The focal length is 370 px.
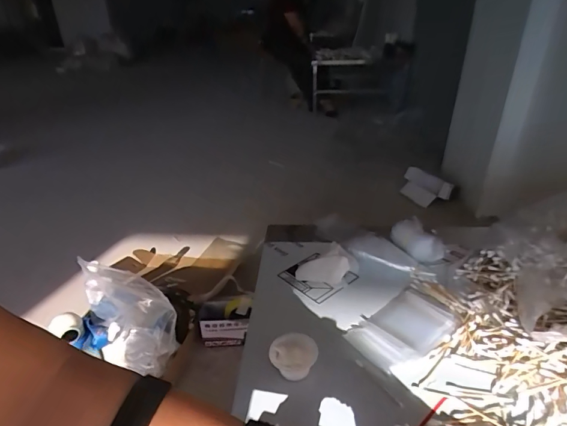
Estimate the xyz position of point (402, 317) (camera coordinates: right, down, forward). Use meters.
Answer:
(0.157, 0.138, 0.492)

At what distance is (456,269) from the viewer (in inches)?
21.78

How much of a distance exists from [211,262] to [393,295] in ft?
3.135

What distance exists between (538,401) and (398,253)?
0.261 meters

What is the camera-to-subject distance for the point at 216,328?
3.320ft

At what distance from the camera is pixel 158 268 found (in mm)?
1332

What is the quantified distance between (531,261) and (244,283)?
851mm

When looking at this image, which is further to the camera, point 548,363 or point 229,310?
point 229,310

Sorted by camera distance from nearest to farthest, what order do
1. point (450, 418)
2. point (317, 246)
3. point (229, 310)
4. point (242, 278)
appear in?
point (450, 418)
point (317, 246)
point (229, 310)
point (242, 278)

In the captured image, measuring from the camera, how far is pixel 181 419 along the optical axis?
236 millimetres

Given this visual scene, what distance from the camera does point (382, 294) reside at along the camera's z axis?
1.781ft

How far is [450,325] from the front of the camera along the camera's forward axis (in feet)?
1.549

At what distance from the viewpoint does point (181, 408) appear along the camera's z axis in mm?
242

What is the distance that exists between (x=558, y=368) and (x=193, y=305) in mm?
830

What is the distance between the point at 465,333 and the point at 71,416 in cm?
42.8

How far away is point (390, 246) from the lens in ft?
2.008

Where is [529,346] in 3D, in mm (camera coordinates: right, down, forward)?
(272, 147, 415)

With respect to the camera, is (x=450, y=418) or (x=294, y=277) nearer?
(x=450, y=418)

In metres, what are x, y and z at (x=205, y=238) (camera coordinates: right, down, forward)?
(-0.314, 0.102, 1.499)

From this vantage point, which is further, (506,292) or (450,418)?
(506,292)

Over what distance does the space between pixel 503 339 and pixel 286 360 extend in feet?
0.835

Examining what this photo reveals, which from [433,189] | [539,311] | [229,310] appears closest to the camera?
[539,311]

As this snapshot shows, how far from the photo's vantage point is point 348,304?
53.2 centimetres
